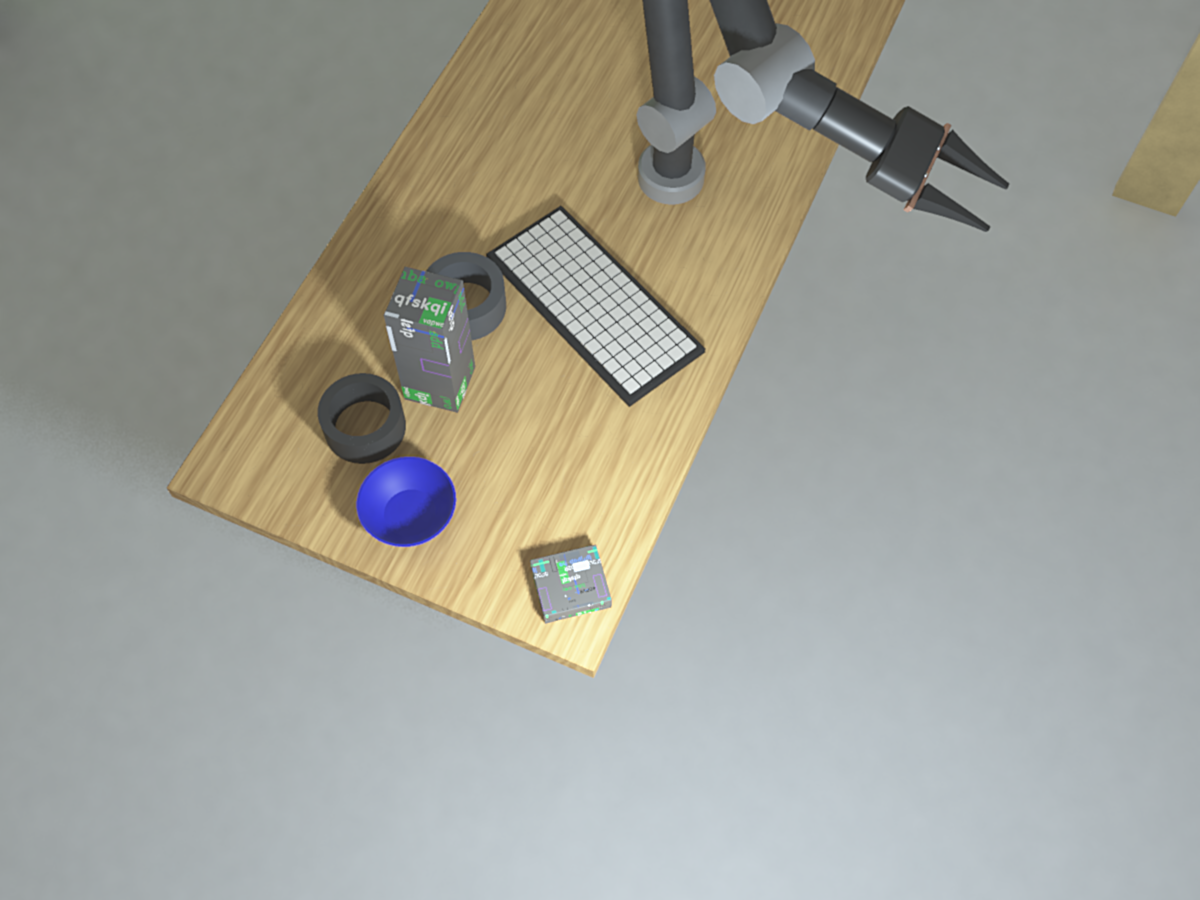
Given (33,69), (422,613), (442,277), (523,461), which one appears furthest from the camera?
(33,69)

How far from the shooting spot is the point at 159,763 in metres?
2.153

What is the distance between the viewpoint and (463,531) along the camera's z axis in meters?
1.601

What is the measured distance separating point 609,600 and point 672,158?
0.622m

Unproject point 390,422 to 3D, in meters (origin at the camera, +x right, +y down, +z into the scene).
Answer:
(-0.257, -0.034, 1.616)

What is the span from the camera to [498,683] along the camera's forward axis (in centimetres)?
222.0

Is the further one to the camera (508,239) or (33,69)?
(33,69)

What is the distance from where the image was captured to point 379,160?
2737 mm

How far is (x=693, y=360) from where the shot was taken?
1.711 metres

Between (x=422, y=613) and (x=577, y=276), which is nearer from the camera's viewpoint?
(x=577, y=276)

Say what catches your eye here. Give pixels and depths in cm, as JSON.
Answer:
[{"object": "box", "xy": [570, 584], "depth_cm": 154.2}, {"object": "keyboard", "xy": [596, 305], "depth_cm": 173.4}]

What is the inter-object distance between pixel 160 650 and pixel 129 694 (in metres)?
0.087

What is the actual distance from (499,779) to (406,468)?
74.3 centimetres

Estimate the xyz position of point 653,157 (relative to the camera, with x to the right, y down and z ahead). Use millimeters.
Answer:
(73, -401, 1804)

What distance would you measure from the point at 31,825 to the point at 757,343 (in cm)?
151.9

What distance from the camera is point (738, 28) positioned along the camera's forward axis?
133.8 centimetres

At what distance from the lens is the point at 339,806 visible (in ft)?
6.966

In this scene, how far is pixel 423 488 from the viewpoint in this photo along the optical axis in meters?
1.620
